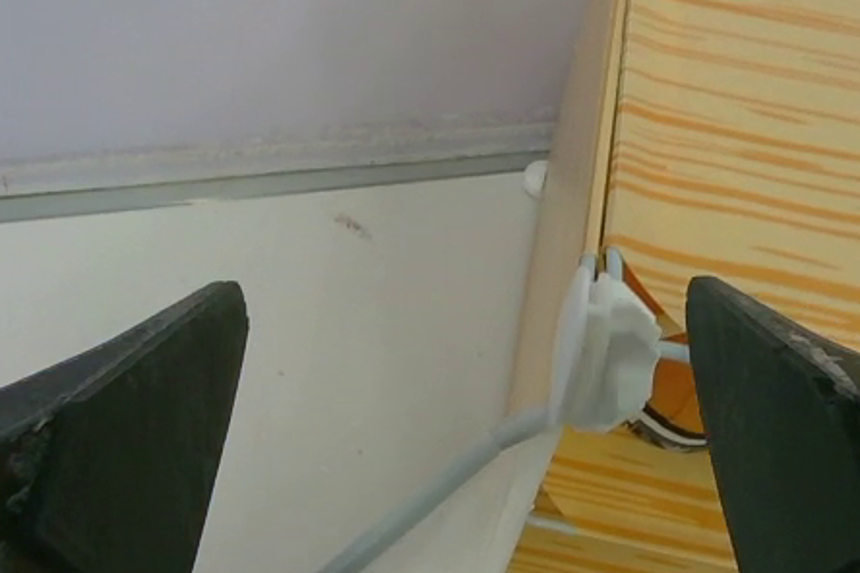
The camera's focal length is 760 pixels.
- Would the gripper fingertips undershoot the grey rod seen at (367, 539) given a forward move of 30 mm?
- Yes
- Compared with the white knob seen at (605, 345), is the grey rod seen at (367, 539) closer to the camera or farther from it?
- Farther
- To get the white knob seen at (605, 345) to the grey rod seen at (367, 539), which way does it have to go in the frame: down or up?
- Down
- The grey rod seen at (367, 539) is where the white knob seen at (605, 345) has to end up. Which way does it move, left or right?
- Left
